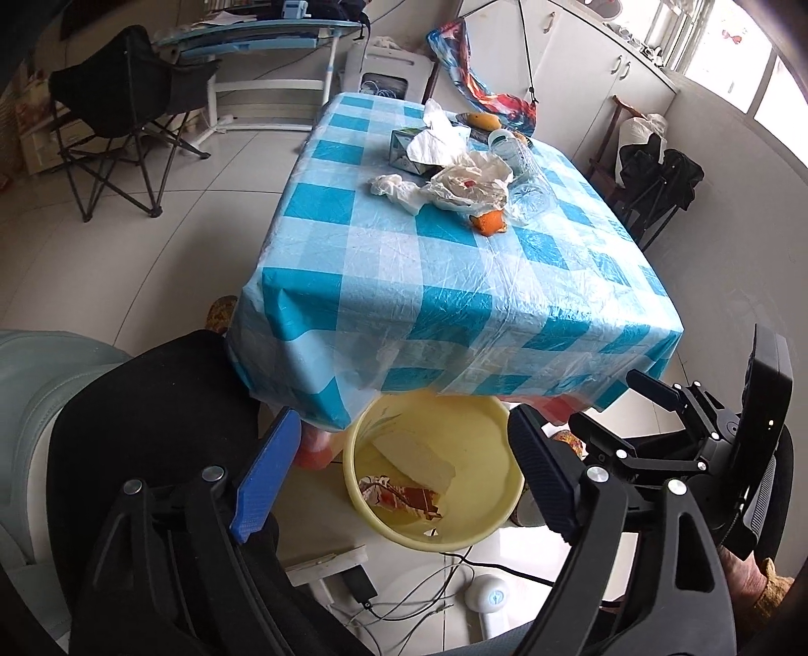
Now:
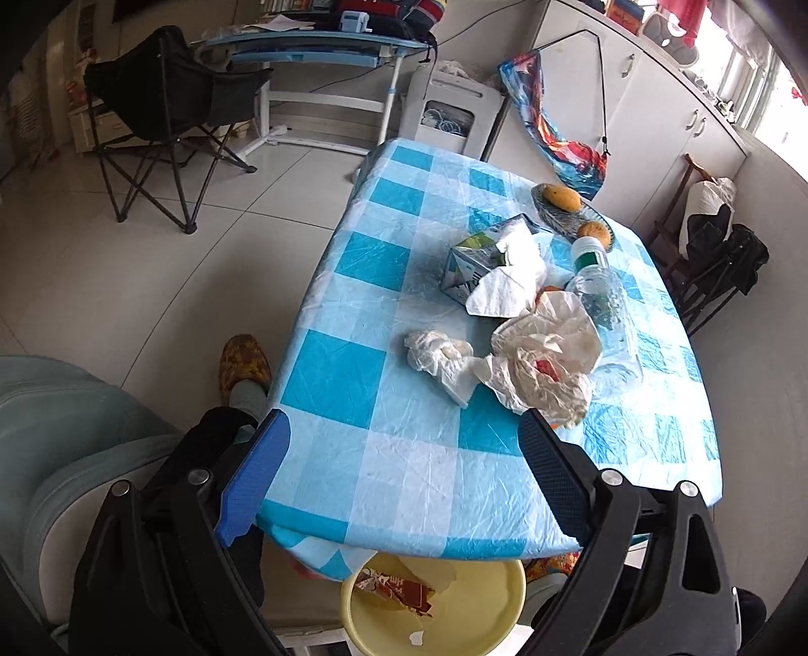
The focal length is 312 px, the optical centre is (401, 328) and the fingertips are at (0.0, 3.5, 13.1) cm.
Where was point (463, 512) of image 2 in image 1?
[431, 270]
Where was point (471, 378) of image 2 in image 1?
[418, 197]
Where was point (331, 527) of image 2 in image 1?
[329, 281]
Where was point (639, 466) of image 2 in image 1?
[580, 274]
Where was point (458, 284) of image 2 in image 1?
[401, 155]
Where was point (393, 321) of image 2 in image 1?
[357, 177]
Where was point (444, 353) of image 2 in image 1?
[396, 181]
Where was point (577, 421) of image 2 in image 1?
[501, 204]
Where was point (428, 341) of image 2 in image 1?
[383, 177]
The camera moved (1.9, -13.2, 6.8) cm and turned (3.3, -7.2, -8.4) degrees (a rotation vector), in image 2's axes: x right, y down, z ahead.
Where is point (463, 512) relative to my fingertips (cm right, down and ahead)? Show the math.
Same point in image 1: (431, 270)
Lens distortion: too large to triangulate
Depth by eye ≈ 15.6 cm
Right of the camera ≈ 3.6 cm
Down from the camera ≈ 10.8 cm
Offset = (right, down, depth) - fingertips = (3.6, 10.8, 15.6) - (0.0, 3.5, 13.1) = (3.6, 7.3, 2.5) cm
Between the fingers? no
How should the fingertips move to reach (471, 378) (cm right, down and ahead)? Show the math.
Same point in image 1: (418, 197)
Lens distortion: too large to triangulate
Depth by eye ≈ 19.7 cm
Right of the camera ≈ 4.5 cm
Down from the camera ≈ 3.3 cm
Offset = (right, down, depth) - fingertips = (4.5, 3.3, 19.7) - (0.0, 3.5, 13.1) = (4.5, -0.2, 6.6) cm
Between the fingers? no
